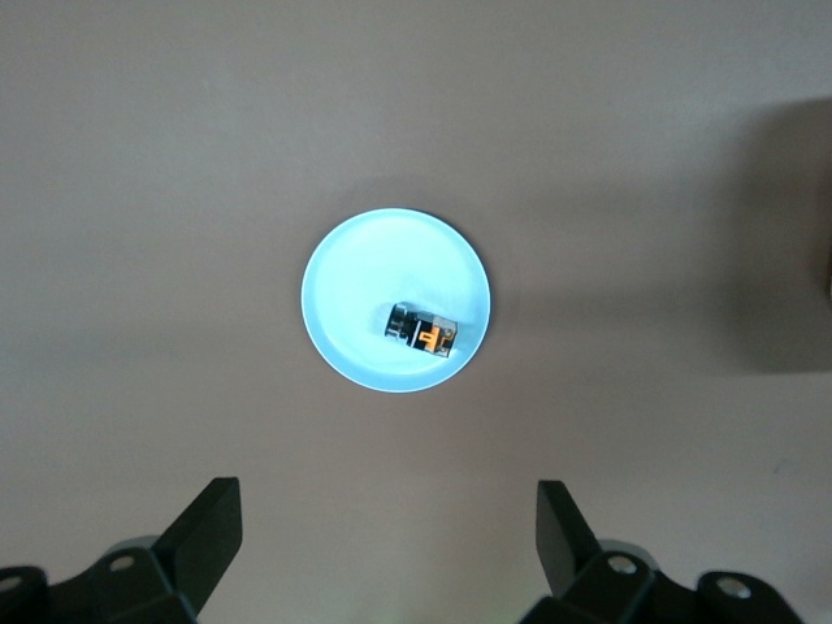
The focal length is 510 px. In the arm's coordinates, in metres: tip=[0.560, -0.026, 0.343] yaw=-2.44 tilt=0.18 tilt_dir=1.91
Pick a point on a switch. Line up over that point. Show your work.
Switch: pixel (423, 329)
Where the gripper would land: (431, 293)
Error right in the picture: about -0.007 m
Error up in the picture: about -0.028 m
Picture right, in the arm's axes = (cos(yaw), sin(yaw)) = (cos(-2.44), sin(-2.44)) = (-0.764, -0.645)
Picture up, in the arm's axes = (-sin(yaw), cos(yaw)) = (0.645, -0.764)
Move = error right * picture right + error up * picture up = -0.007 * (-0.764, -0.645) + (-0.028) * (0.645, -0.764) = (-0.013, 0.026) m
Goal = tip + move = (0.560, -0.026) + (-0.013, 0.026) = (0.547, 0.000) m
Length of the move = sqrt((-0.013)^2 + 0.026^2) = 0.029 m
Already lined up (within 0.02 m)? 0.029 >= 0.02, so no
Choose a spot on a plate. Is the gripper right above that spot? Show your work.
Plate: pixel (351, 280)
Where the gripper would land: (431, 293)
Error right in the picture: about -0.079 m
Error up in the picture: about 0.013 m
Picture right, in the arm's axes = (cos(yaw), sin(yaw)) = (cos(-2.44), sin(-2.44)) = (-0.764, -0.645)
Picture up, in the arm's axes = (-sin(yaw), cos(yaw)) = (0.645, -0.764)
Move = error right * picture right + error up * picture up = -0.079 * (-0.764, -0.645) + 0.013 * (0.645, -0.764) = (0.069, 0.041) m
Goal = tip + move = (0.560, -0.026) + (0.069, 0.041) = (0.629, 0.015) m
Length of the move = sqrt(0.069^2 + 0.041^2) = 0.080 m
Lined up (within 0.02 m)? 0.080 >= 0.02, so no
